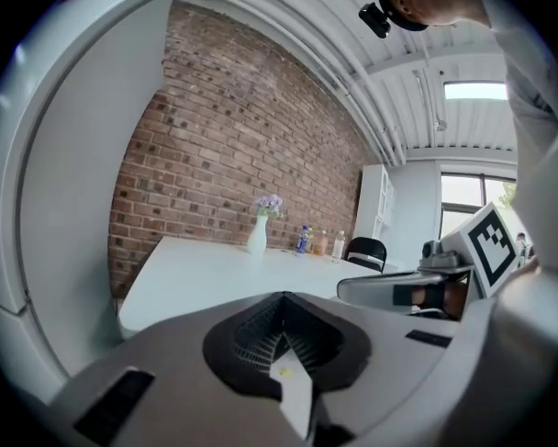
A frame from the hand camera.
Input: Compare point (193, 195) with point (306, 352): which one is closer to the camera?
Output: Should be point (306, 352).
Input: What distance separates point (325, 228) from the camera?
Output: Estimated at 134.1 centimetres.
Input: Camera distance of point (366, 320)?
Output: Point (366, 320) sits about 5.3 centimetres away.
